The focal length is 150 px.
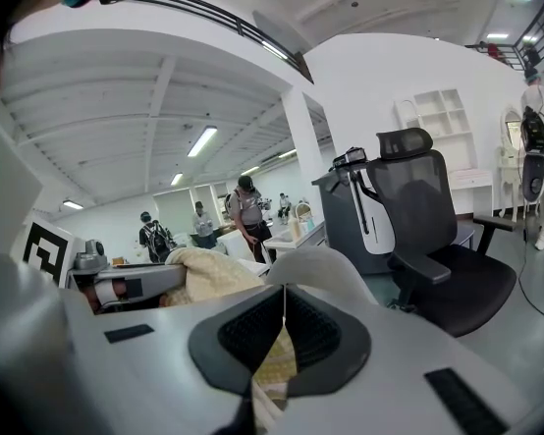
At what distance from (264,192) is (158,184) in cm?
410.6

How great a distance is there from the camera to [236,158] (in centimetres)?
467.6

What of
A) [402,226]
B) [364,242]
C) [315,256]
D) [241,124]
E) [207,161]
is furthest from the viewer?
[207,161]

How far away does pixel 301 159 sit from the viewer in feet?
5.892

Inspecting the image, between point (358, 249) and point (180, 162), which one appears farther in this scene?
point (180, 162)

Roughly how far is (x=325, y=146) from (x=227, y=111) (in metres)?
3.314

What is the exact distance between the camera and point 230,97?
5.967ft

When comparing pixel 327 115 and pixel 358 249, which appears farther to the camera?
pixel 327 115

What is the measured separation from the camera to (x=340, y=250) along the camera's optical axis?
53.01 inches

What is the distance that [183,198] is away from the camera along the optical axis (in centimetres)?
508.8

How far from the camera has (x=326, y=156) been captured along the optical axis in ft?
14.173

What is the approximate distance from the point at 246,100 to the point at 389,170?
2.379 metres

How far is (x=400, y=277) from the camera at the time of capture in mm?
537

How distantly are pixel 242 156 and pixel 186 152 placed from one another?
1911 millimetres

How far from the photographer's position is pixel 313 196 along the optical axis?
5.901ft

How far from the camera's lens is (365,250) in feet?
3.845

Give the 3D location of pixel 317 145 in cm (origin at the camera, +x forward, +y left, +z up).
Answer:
(177.4, -59.3, 94.9)

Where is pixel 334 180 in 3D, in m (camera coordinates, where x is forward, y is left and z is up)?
(1.182, -0.534, 0.321)

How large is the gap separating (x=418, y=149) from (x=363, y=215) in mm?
669

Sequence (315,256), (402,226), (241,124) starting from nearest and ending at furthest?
(315,256)
(402,226)
(241,124)

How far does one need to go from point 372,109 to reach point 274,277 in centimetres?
267.7

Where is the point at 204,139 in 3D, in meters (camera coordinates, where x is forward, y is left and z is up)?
(2.293, 1.185, 1.324)
